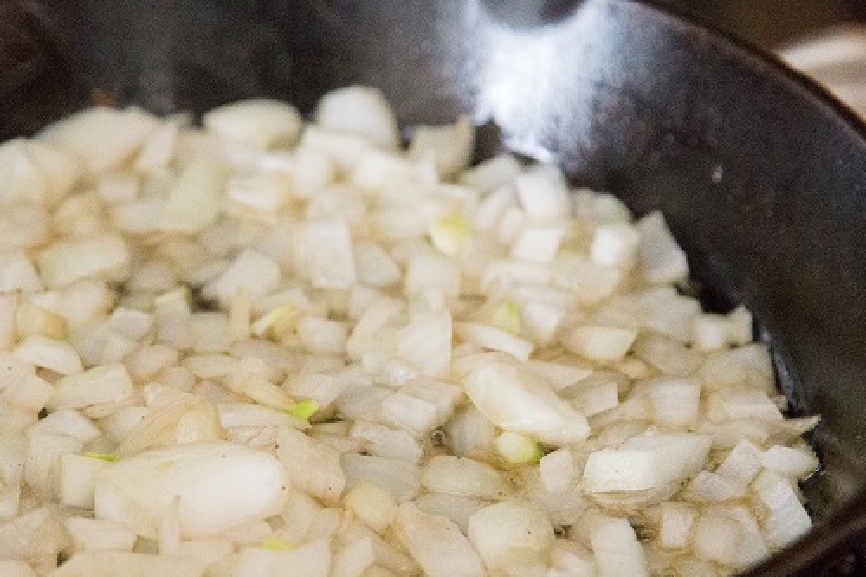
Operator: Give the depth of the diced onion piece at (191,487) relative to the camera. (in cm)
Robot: The depth is 38.2 centimetres.
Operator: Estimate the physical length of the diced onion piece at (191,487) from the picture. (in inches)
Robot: It comes to about 1.5 inches.
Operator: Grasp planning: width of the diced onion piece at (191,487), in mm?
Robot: It's about 18 millimetres across.
